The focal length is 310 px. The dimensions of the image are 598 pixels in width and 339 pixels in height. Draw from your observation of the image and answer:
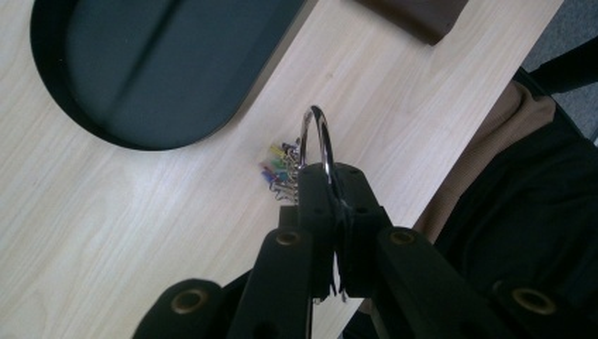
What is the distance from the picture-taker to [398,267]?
0.06 meters

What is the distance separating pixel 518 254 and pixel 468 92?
0.621 ft

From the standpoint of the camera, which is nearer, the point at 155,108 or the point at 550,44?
the point at 155,108

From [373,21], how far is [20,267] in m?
0.37

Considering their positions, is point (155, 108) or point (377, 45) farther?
point (377, 45)

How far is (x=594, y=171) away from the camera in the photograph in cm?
35.0

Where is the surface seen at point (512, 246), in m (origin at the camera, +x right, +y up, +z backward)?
(0.236, -0.085, -0.336)

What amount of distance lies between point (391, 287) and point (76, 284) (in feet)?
0.97

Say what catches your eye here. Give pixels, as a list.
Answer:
- key ring [316,137]

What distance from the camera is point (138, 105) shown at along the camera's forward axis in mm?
252

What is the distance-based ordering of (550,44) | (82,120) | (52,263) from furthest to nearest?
(550,44), (52,263), (82,120)

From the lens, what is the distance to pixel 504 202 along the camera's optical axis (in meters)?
0.34

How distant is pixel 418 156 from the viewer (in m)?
0.29

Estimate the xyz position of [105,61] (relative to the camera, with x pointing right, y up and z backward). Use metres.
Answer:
(-0.156, 0.087, -0.245)

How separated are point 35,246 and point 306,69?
272 mm

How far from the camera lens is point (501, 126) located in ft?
1.18

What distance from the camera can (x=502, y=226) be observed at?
34.1 cm

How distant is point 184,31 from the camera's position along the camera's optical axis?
0.25 m
